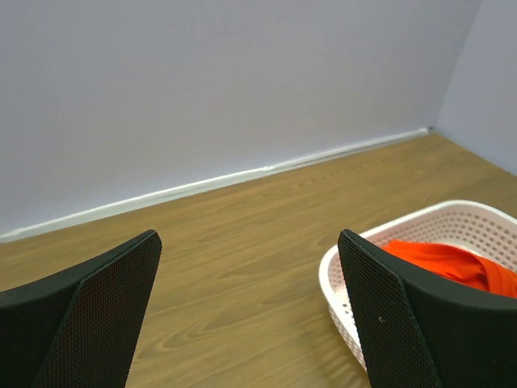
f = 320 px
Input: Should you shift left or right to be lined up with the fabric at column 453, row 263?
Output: Right
